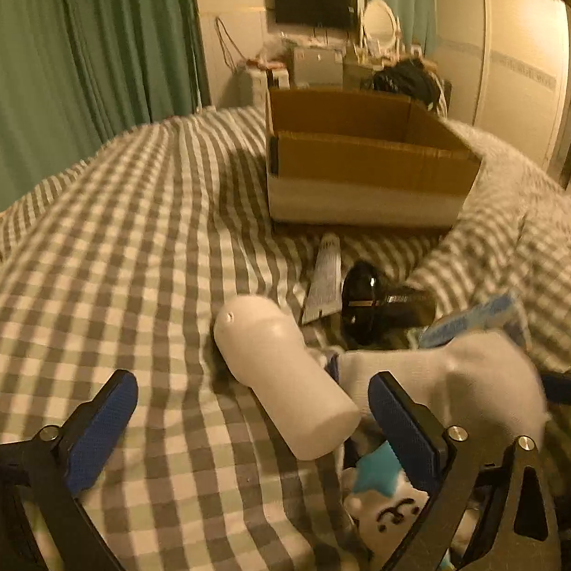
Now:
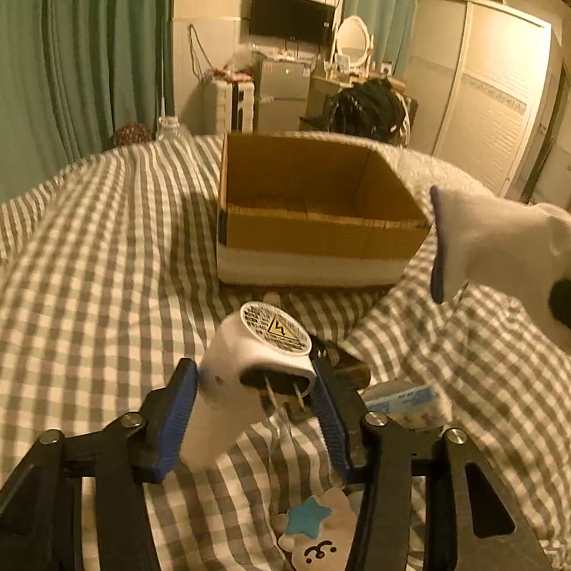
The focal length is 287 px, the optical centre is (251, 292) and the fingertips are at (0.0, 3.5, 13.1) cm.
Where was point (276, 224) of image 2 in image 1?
[329, 148]
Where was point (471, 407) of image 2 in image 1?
[547, 340]
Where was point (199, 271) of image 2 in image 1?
[250, 213]
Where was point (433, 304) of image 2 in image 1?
[493, 241]
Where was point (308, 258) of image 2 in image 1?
[363, 188]
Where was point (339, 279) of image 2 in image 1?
[396, 215]
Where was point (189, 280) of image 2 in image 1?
[239, 220]
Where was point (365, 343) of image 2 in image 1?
[428, 279]
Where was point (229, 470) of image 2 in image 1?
[283, 407]
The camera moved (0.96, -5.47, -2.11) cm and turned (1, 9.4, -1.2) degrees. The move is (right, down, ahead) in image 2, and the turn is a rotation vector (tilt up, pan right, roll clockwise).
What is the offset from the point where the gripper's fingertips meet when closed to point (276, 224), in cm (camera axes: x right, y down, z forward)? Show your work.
In image 1: (329, 148)
Lens distortion: too large to triangulate
Depth by eye ≈ 23.7 cm
Right of the camera ≈ 2.1 cm
Down from the camera ≈ -5.8 cm
From the fingertips = (right, down, depth) - fingertips = (2.1, -5.8, 23.7) - (0.0, 3.5, 13.1) = (2.1, -9.3, 10.6) cm
If I closed now, would that point be between the fingertips? no
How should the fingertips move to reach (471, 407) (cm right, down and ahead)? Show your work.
In image 1: (547, 340)
Lens distortion: too large to triangulate
Depth by eye ≈ 17.5 cm
Right of the camera ≈ 18.6 cm
Down from the camera ≈ 9.7 cm
From the fingertips = (right, down, depth) - fingertips = (18.6, 9.7, 17.5) - (0.0, 3.5, 13.1) = (18.6, 6.2, 4.4) cm
If I closed now, would that point be between the fingertips? no
